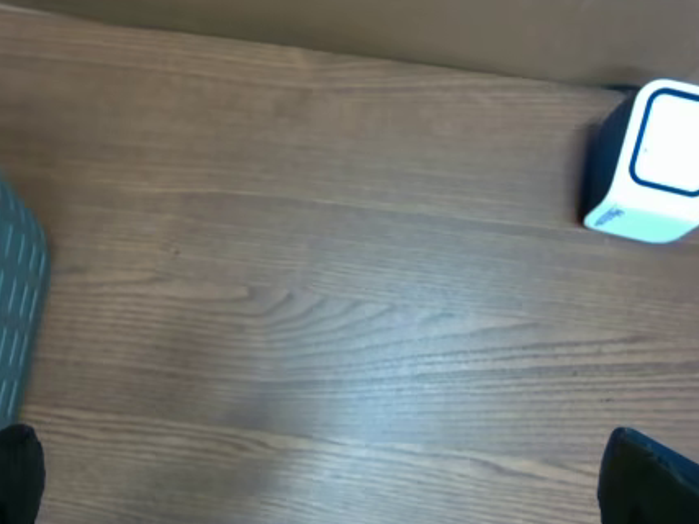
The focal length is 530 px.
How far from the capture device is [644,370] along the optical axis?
49.9 cm

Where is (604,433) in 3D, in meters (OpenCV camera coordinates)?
(0.225, 0.152, 0.480)

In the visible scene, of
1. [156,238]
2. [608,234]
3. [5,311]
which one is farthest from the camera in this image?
[608,234]

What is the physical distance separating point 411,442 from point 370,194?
230 mm

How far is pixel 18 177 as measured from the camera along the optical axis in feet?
1.576

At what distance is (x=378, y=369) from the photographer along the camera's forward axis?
472 mm

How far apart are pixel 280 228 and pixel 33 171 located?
241 mm

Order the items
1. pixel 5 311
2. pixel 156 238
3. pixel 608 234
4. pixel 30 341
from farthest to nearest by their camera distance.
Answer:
1. pixel 608 234
2. pixel 156 238
3. pixel 30 341
4. pixel 5 311

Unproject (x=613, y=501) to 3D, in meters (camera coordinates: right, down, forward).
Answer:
(0.044, 0.040, 0.091)

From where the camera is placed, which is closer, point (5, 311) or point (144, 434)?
point (5, 311)

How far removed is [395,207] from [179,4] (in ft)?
0.948

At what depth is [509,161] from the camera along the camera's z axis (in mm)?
540

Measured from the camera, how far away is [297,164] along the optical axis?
51.4 centimetres

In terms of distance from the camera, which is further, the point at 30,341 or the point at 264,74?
the point at 264,74

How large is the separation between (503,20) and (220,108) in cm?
27.9

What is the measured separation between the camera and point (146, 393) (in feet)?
1.458

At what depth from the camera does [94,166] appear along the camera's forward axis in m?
0.491

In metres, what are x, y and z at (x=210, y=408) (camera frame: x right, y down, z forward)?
(-0.120, 0.126, 0.447)

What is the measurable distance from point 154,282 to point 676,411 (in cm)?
48.5

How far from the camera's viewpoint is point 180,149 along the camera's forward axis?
19.88 inches

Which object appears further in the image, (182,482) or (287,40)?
(287,40)

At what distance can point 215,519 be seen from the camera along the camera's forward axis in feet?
1.396

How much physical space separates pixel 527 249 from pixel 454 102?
167mm
